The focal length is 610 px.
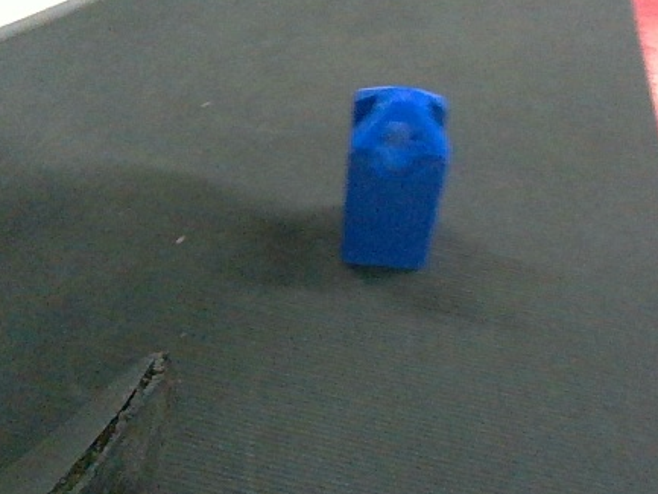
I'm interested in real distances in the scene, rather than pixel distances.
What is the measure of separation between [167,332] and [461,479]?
0.511ft

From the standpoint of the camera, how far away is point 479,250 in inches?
13.88

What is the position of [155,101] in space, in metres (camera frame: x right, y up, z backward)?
(-0.125, 0.106, -0.446)

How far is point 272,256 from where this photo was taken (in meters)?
0.342

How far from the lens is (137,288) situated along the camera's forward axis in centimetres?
32.4

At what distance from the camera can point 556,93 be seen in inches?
19.16

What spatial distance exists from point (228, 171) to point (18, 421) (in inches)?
7.36

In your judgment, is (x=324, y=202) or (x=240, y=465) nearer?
(x=240, y=465)

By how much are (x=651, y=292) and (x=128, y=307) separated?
28.8 centimetres

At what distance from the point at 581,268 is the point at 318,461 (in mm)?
192

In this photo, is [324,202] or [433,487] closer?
[433,487]

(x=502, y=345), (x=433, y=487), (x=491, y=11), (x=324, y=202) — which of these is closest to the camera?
(x=433, y=487)

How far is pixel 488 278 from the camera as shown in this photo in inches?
13.30

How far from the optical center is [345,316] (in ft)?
1.035

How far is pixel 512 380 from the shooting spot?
0.961ft

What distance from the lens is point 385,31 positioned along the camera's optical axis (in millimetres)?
545

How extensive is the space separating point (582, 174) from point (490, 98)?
0.345 ft

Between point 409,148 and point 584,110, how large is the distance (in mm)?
270

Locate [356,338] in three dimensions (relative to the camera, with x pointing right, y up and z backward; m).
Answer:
(0.014, -0.046, -0.307)

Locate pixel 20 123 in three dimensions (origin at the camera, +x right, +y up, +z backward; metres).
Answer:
(-0.208, 0.083, -0.419)

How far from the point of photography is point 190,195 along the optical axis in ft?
1.232

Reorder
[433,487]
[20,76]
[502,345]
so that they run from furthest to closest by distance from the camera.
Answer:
[20,76]
[502,345]
[433,487]

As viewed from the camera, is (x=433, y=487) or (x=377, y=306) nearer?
(x=433, y=487)
